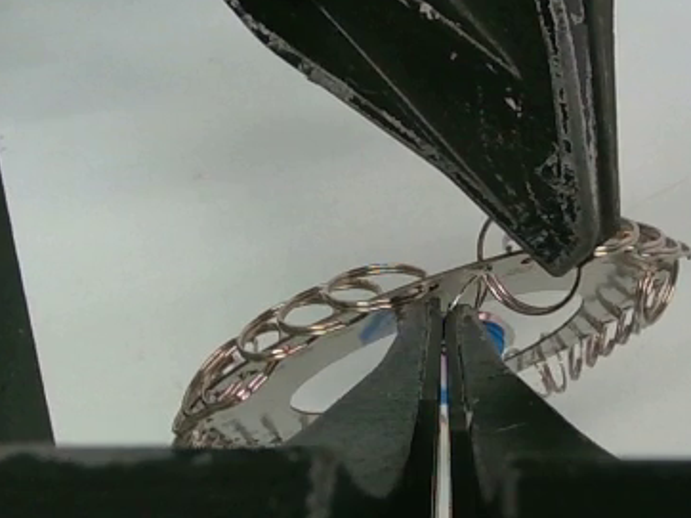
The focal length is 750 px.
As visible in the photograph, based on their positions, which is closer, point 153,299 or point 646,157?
point 153,299

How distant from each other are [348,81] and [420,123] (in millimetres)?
15

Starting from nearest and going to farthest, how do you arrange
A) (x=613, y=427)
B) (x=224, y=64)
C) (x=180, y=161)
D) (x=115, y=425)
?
(x=115, y=425)
(x=613, y=427)
(x=180, y=161)
(x=224, y=64)

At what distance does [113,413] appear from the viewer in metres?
0.370

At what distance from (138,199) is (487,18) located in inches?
12.98

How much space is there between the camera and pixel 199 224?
41.9cm

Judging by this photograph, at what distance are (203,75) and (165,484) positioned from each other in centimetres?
45.1

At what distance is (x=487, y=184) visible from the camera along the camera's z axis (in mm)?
135

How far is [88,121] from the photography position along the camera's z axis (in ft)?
1.443

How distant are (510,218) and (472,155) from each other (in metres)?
0.014

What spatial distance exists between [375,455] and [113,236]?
35.7cm

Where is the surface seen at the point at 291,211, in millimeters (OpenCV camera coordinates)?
(-29, -27, 429)

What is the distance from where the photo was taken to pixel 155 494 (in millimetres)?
35

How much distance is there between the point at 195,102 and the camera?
0.454 meters

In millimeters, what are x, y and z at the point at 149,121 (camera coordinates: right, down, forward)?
(-111, -79, 445)

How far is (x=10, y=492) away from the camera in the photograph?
0.036m

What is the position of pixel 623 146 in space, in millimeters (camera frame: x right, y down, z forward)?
(187, -76, 482)

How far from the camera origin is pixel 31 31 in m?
0.463

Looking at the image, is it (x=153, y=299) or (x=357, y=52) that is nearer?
(x=357, y=52)

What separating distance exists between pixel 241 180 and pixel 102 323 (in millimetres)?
108

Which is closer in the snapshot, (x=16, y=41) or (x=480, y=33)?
(x=480, y=33)

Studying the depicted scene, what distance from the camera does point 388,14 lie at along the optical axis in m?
0.131

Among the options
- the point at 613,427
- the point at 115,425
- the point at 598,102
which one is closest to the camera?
the point at 598,102
